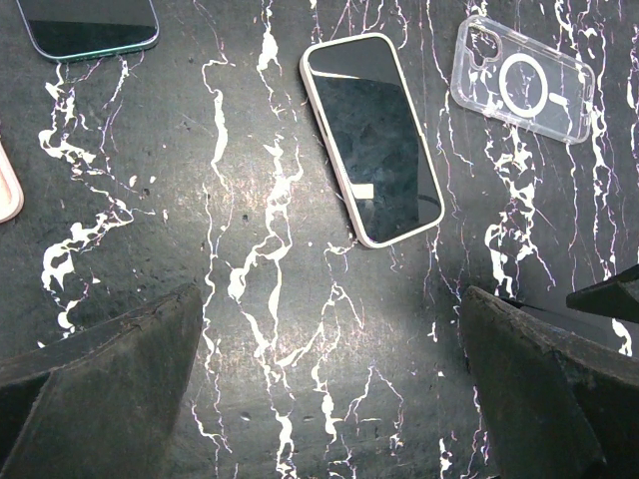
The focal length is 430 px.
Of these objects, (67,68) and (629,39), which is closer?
(67,68)

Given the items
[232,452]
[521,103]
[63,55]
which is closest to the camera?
[63,55]

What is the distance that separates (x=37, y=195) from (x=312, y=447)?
9.52 inches

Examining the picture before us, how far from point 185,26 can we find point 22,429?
27.9 cm

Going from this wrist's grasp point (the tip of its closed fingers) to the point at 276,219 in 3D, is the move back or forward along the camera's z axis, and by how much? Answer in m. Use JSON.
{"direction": "forward", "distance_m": 0.153}

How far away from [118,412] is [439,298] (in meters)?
0.29

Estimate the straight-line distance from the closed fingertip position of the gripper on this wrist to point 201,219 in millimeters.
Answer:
162

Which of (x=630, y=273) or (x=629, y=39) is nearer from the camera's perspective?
(x=630, y=273)

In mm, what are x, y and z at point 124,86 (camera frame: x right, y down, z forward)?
(-121, -95, 273)

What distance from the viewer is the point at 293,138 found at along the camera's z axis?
307mm

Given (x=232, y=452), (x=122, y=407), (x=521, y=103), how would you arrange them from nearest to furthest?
1. (x=122, y=407)
2. (x=232, y=452)
3. (x=521, y=103)

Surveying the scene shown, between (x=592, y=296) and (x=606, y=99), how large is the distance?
209 millimetres

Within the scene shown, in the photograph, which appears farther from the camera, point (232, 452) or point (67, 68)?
point (232, 452)

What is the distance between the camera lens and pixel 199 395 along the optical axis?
283mm

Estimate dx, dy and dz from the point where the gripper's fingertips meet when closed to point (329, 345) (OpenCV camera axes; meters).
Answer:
(0.004, 0.058, 0.163)

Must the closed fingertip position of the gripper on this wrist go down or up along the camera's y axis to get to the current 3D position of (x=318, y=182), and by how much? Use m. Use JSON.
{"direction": "up", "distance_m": 0.060}

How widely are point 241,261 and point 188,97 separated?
4.45 inches

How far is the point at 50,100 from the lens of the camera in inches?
10.24

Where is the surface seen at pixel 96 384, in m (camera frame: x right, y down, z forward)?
(-0.044, 0.029, 0.086)

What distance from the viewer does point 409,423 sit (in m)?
0.33

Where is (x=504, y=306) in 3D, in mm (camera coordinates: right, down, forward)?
(51, 19, 117)

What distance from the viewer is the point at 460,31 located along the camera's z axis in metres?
0.35

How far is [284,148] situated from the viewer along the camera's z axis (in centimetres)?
30.5

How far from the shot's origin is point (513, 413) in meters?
0.10

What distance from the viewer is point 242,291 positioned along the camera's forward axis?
0.963 ft

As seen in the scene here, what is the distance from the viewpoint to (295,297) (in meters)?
0.30

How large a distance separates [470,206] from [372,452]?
210 millimetres
